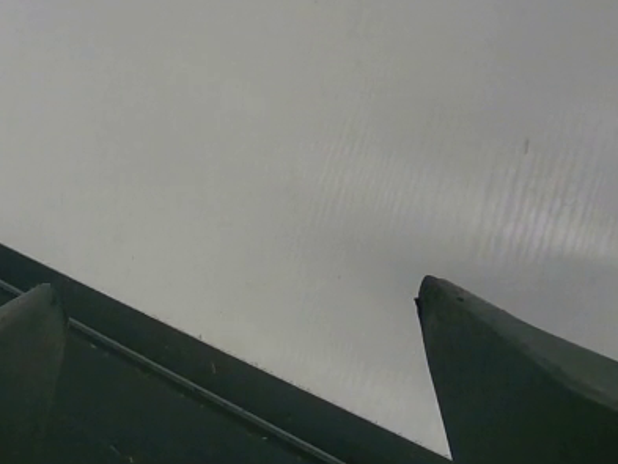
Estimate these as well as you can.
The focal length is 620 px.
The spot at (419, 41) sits thirty-four centimetres from the camera.
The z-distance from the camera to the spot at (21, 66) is forty-seven centimetres.
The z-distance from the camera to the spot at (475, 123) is thirty-two centimetres.
